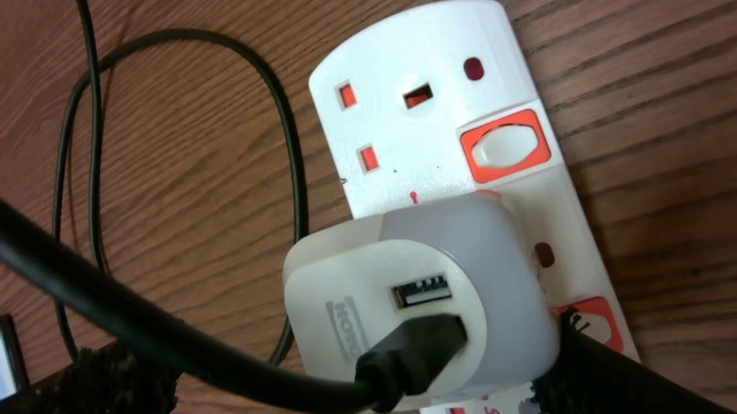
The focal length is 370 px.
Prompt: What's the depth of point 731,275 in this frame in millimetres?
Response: 101 mm

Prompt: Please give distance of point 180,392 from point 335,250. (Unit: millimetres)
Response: 197 mm

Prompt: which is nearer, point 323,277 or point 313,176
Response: Point 323,277

